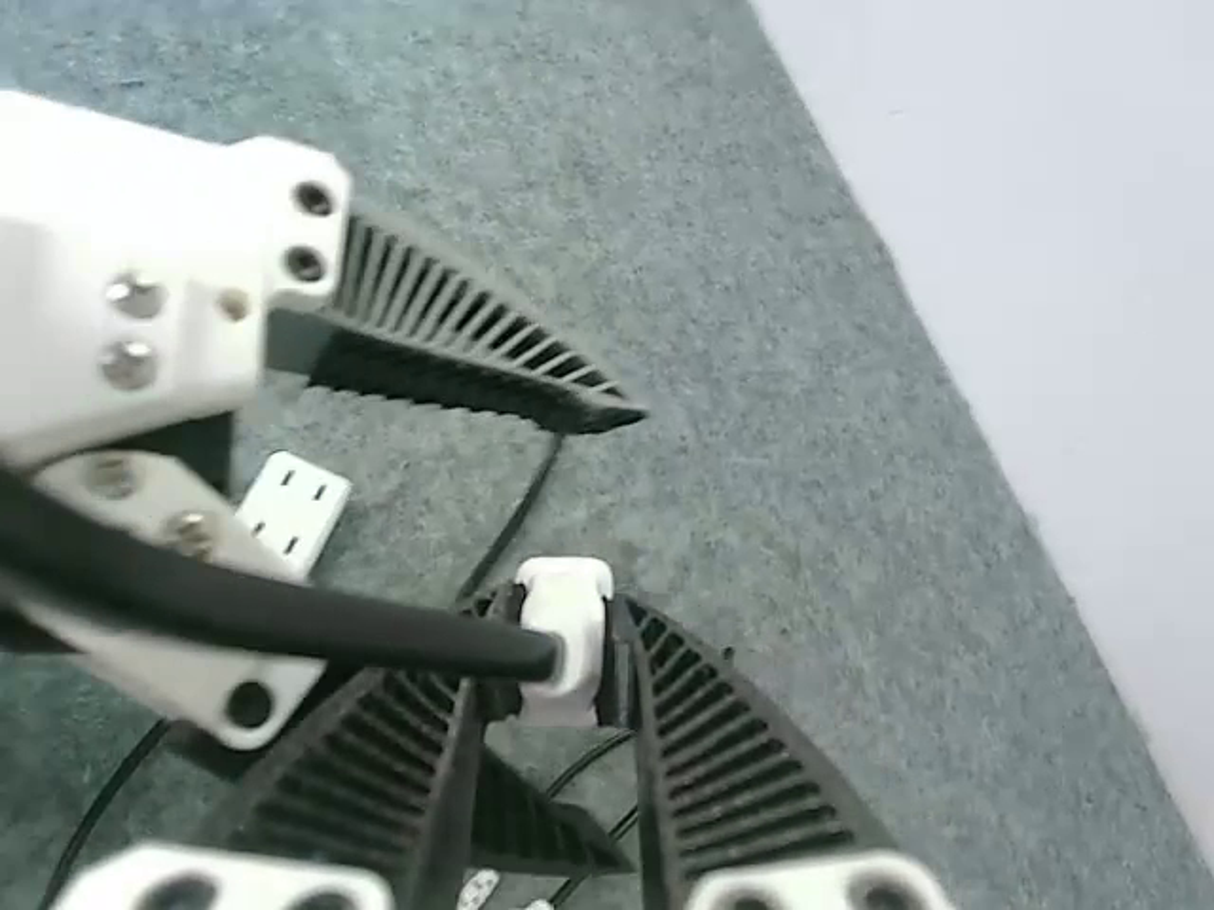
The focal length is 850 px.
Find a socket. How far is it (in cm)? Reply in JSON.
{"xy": [291, 509], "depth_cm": 29.6}
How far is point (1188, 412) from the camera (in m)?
0.412
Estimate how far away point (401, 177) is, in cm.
39.7
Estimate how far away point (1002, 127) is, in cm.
45.6
